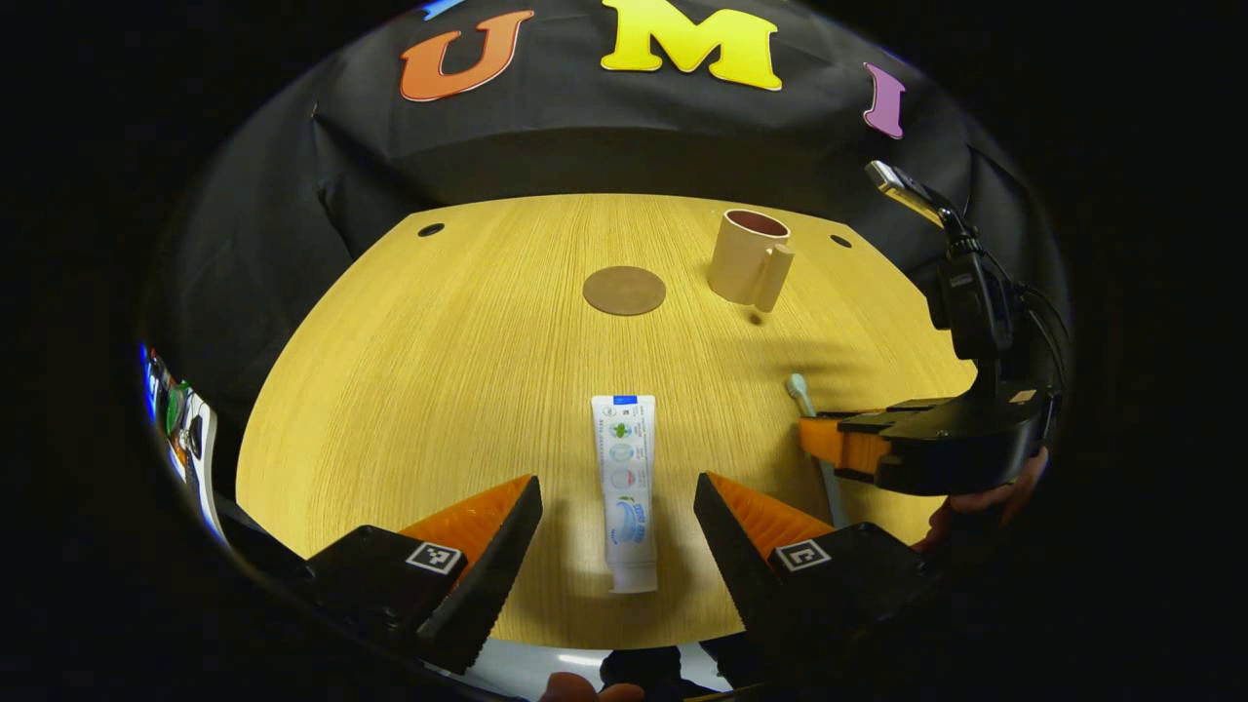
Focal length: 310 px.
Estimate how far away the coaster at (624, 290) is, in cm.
33.6
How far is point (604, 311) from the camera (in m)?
0.308
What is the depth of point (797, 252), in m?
0.428
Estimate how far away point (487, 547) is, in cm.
8.0
